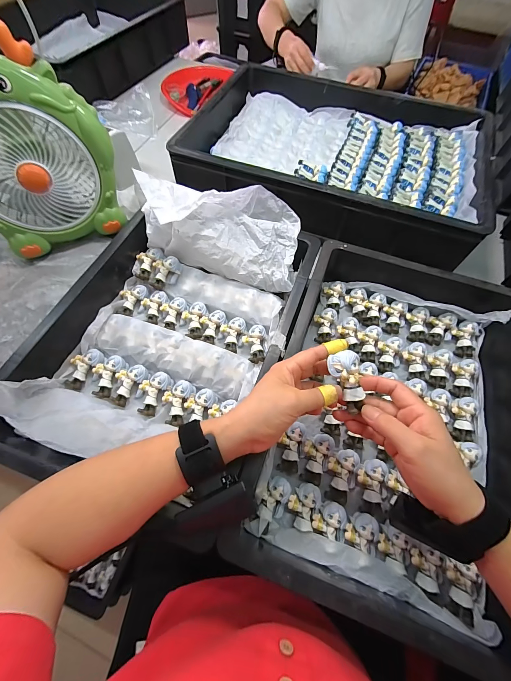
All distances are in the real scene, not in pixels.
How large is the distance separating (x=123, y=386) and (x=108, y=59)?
0.958 metres

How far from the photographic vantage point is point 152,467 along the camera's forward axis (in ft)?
0.783

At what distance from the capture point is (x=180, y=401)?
391 millimetres

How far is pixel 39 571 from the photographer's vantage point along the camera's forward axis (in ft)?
0.686

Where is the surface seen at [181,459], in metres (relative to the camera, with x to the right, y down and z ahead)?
(-0.062, 0.100, 0.233)

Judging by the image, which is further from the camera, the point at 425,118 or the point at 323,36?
the point at 323,36

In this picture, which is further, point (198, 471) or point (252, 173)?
point (252, 173)

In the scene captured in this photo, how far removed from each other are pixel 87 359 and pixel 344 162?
611 millimetres

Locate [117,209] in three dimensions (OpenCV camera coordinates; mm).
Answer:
(-271, -258, 548)

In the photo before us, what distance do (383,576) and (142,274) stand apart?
527mm

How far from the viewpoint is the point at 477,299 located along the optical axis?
46.4 centimetres

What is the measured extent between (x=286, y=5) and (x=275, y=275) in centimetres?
106.7

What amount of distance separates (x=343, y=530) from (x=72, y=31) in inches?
66.53

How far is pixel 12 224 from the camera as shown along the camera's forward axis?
0.489m

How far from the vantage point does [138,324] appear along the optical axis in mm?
438

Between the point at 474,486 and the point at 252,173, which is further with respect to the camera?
the point at 252,173

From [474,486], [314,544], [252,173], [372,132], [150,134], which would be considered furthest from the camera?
[150,134]

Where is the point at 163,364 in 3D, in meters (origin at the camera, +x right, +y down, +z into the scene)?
(-0.137, 0.035, 0.414)

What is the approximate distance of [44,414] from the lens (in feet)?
1.165

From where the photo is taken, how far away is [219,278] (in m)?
0.485

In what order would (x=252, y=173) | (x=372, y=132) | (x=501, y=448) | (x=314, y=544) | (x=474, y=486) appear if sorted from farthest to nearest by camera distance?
(x=372, y=132)
(x=252, y=173)
(x=501, y=448)
(x=314, y=544)
(x=474, y=486)

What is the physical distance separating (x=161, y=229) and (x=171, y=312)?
0.447 feet

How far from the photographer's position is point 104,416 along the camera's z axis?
1.200 ft
